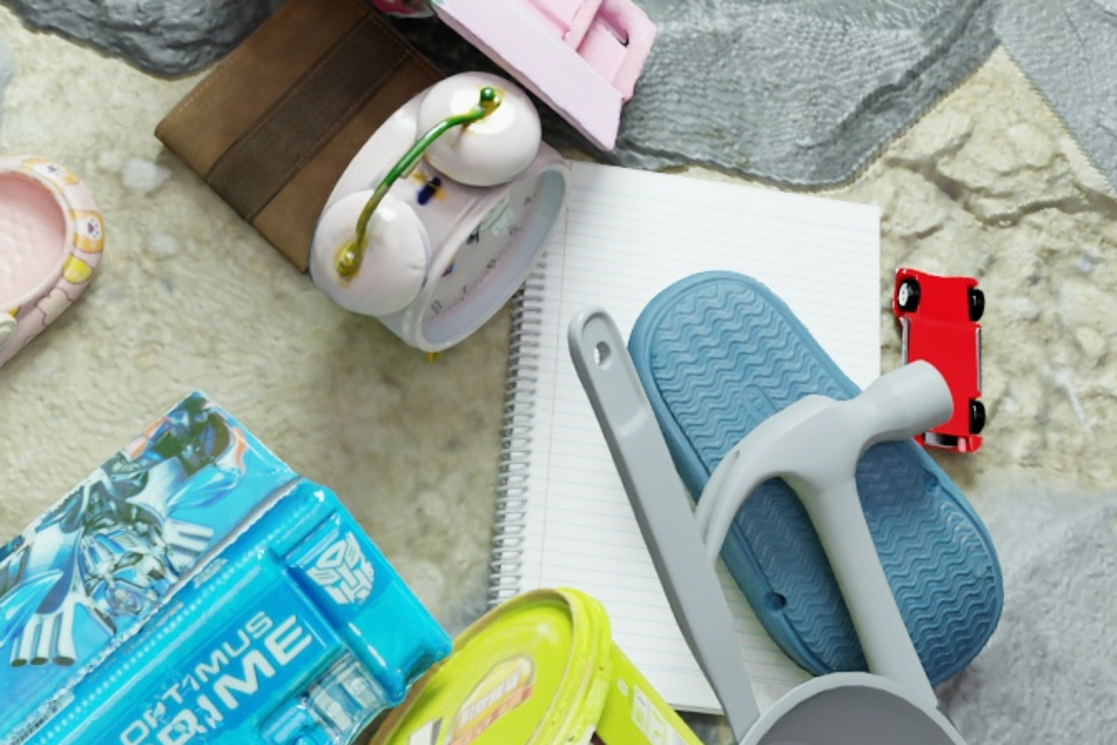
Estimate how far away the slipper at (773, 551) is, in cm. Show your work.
Edges: (642, 310), (959, 672)
Actual span across the line of sight: about 20.9 cm
Apparent span = sqrt((959 - 642)^2 + (672 - 310)^2) = 481 px
Focal length: about 1530 px
Distance from the camera = focal length * actual span / apparent span = 1530 * 20.9 / 481 = 66.5 cm
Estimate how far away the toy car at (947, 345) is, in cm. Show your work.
Edges: (938, 275), (939, 449)
Actual span across the line of sight: about 8.2 cm
Apparent span = sqrt((939 - 938)^2 + (449 - 275)^2) = 174 px
Distance from the camera = focal length * actual span / apparent span = 1530 * 8.2 / 174 = 72.1 cm
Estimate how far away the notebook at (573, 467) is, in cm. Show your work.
Edges: (684, 178), (684, 712)
Actual span across the line of sight: about 24.5 cm
Apparent span = 712 - 178 = 534 px
Distance from the camera = focal length * actual span / apparent span = 1530 * 24.5 / 534 = 70.2 cm
